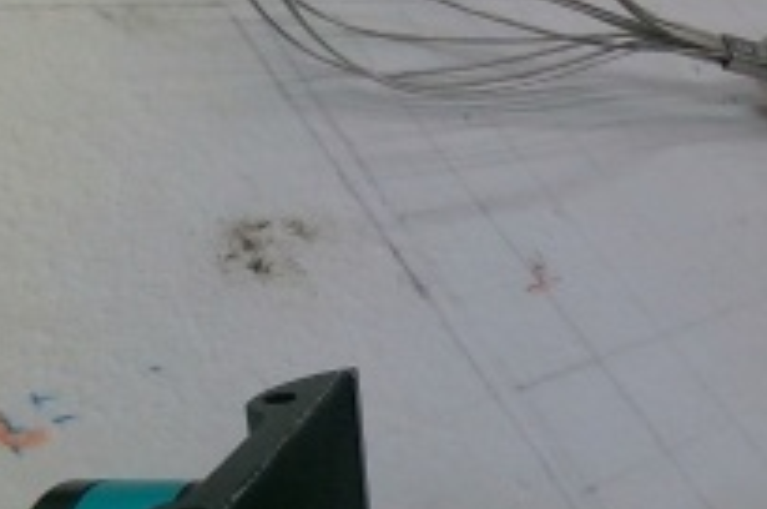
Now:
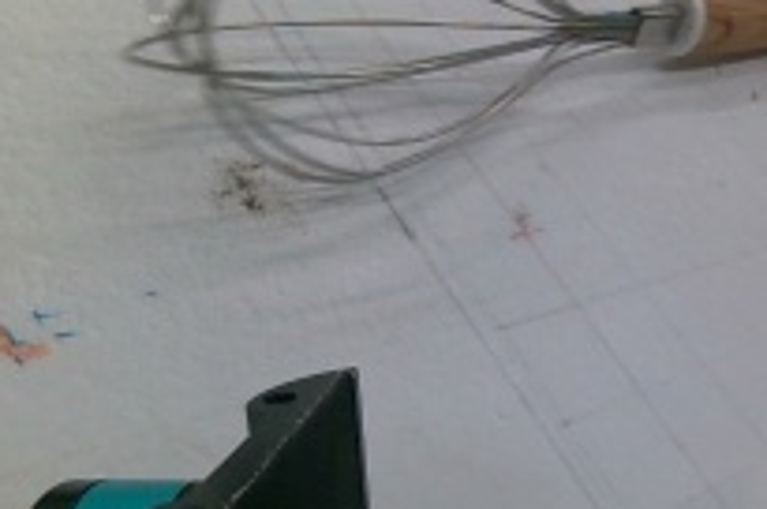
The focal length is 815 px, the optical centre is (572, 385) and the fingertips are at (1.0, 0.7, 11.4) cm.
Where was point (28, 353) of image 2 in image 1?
[25, 441]
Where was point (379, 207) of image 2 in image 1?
[390, 263]
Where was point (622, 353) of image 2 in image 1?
[647, 409]
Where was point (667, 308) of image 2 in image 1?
[692, 358]
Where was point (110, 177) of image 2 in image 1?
[111, 245]
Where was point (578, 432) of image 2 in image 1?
[602, 498]
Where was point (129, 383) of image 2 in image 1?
[131, 469]
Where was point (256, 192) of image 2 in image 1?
[262, 254]
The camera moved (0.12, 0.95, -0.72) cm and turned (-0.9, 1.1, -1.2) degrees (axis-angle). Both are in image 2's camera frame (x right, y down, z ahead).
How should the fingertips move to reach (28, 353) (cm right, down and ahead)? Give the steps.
Same point in image 1: (25, 441)
Lens distortion: small
Corrected for the turn = (25, 441) rotated by (0.9, -1.1, 1.2) degrees = (2, 417)
Disparity in y = 417 - 353 = 64 px
Pixels from centre = 417 - 385 = 32 px
Depth = (focal length × move down - pixels from centre × move ahead) / disparity = (815 × 0.95 - 32 × (-0.72)) / 64 = (774.25 - (-23.04)) / 64 = 797.29 / 64 = 12.5 cm
Right of the camera = (x - centre x) × depth / focal length = (28 - 572) × 12.5 / 815 = -8.3 cm
Down from the camera = (y - centre y) × depth / focal length = (353 - 385) × 12.5 / 815 = -0.5 cm
Offset = (right, down, depth) - fingertips = (-8.3, -0.5, 12.5) - (1.0, 0.7, 11.4) = (-9.3, -1.2, 1.1) cm
Would closing now pinch that exact spot? no
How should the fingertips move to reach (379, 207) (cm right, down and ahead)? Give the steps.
Same point in image 1: (390, 263)
Lens distortion: small
Corrected for the turn = (390, 263) rotated by (0.9, -1.1, 1.2) degrees = (376, 245)
Disparity in y = 245 - 207 = 38 px
Pixels from centre = 245 - 385 = -140 px
Depth = (focal length × move down - pixels from centre × move ahead) / disparity = (815 × 0.95 - (-140) × (-0.72)) / 38 = (774.25 - 100.8) / 38 = 673.45 / 38 = 17.7 cm
Right of the camera = (x - centre x) × depth / focal length = (379 - 572) × 17.7 / 815 = -4.2 cm
Down from the camera = (y - centre y) × depth / focal length = (207 - 385) × 17.7 / 815 = -3.9 cm
Offset = (right, down, depth) - fingertips = (-4.2, -3.9, 17.7) - (1.0, 0.7, 11.4) = (-5.2, -4.6, 6.3) cm
Would closing now pinch that exact spot? no
